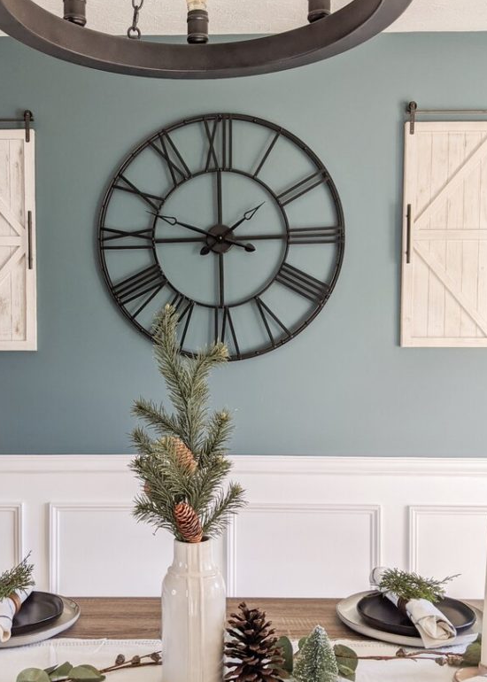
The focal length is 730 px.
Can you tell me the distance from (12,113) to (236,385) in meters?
1.32

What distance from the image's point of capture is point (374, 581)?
150 cm

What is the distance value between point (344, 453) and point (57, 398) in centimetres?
111

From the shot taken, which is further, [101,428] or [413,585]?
[101,428]

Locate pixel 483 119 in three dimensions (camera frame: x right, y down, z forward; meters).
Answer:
(0.89, -0.82, 2.76)

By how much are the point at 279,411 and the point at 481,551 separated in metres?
0.90

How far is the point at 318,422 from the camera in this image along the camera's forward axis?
2.75 metres

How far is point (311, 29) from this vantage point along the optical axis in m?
1.30

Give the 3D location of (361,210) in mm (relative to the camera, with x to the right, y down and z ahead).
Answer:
(440, -485, 2760)

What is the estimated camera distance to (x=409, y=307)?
2730 millimetres

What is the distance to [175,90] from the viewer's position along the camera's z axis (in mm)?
2754

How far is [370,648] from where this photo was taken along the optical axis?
1.31 metres

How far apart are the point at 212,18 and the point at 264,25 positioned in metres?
0.20

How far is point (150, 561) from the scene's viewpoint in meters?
2.65

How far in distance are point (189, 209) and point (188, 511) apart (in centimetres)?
181

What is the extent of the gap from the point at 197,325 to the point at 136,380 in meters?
0.31

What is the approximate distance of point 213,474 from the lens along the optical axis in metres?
1.14

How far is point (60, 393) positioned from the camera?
2740 millimetres

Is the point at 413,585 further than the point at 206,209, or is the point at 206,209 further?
the point at 206,209

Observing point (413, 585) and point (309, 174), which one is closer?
point (413, 585)

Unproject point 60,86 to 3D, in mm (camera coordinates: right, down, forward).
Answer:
(-683, -948, 2747)
